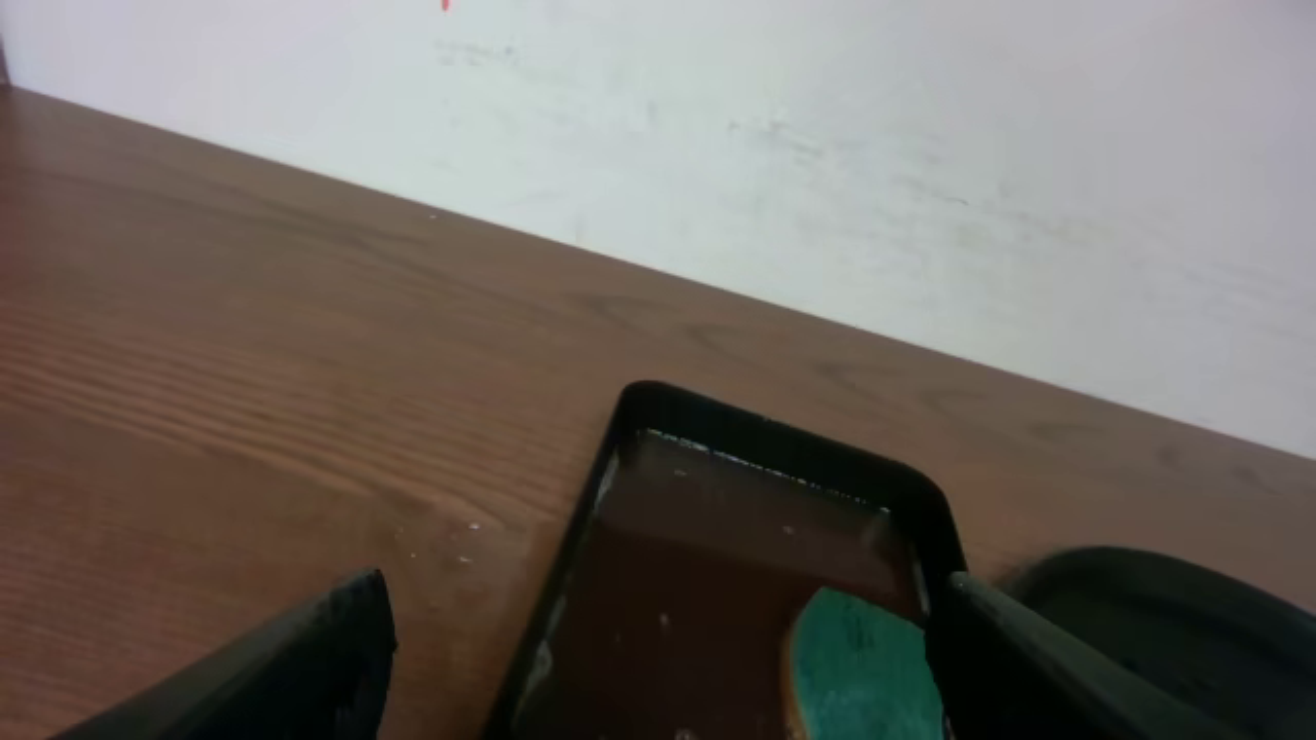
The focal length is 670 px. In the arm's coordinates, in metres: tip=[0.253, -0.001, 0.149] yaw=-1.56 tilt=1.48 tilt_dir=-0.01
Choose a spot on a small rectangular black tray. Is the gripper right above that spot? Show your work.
Small rectangular black tray: pixel (741, 556)
Going straight down, the gripper lands: below the image
Error right in the image: about 0.086 m
Error up in the image: about 0.168 m
Image right, in the arm's axes = (cos(yaw), sin(yaw)) = (cos(-1.56), sin(-1.56)) = (0.011, -1.000)
Image up, in the arm's axes = (-sin(yaw), cos(yaw)) = (1.000, 0.011)
Move = error right * image right + error up * image up = 0.086 * (0.011, -1.000) + 0.168 * (1.000, 0.011) = (0.169, -0.084) m
Target = tip + move = (0.253, -0.001) + (0.169, -0.084) = (0.422, -0.085) m
Length of the move = sqrt(0.169^2 + (-0.084)^2) = 0.189 m
Lined up (within 0.02 m)? 0.189 >= 0.02, so no
